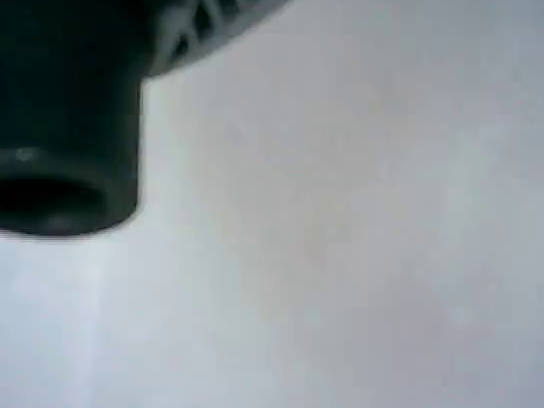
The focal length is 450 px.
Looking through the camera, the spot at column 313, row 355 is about 22.2cm away.
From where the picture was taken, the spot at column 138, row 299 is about 23.1cm away.
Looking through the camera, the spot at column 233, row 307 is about 23.0cm away.
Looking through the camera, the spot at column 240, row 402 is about 21.2cm away.
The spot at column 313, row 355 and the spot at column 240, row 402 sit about 4.1cm from each other.
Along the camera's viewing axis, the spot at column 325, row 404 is 21.3cm out.
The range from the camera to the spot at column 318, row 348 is 22.3cm.
